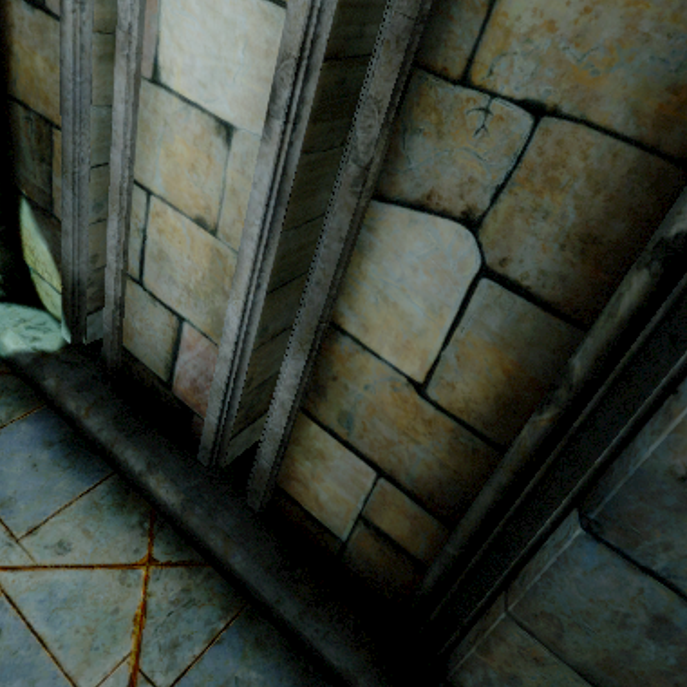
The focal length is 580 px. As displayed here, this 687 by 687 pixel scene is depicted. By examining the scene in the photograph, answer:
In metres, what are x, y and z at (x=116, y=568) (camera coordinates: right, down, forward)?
(-0.87, 0.84, 2.37)

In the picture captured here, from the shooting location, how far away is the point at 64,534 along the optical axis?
7.89 ft

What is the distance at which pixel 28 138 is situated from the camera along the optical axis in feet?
8.01

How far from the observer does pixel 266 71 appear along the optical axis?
5.18ft

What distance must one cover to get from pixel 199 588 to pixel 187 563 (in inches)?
4.5

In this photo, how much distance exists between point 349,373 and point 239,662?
3.82ft

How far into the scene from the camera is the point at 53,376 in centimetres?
274

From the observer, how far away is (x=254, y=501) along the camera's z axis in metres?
2.50

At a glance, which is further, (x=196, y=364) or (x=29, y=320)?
(x=29, y=320)

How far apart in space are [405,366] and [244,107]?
0.92 meters

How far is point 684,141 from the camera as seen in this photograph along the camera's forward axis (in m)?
1.08

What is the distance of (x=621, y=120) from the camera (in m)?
1.13

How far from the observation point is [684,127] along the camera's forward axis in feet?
3.52

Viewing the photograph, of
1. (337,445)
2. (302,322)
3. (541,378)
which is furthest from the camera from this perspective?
(337,445)

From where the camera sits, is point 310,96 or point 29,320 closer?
point 310,96

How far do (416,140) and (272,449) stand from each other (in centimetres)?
133

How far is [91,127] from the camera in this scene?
216 cm

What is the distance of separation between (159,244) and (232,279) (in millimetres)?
384

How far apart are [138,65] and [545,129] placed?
1372mm

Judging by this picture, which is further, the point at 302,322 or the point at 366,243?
the point at 302,322

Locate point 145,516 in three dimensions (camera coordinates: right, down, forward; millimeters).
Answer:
(-822, 699, 2540)

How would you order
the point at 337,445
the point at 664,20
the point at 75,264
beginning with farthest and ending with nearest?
the point at 75,264 > the point at 337,445 > the point at 664,20

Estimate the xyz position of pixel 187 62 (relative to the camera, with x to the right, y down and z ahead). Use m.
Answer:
(-0.49, -0.89, 1.73)
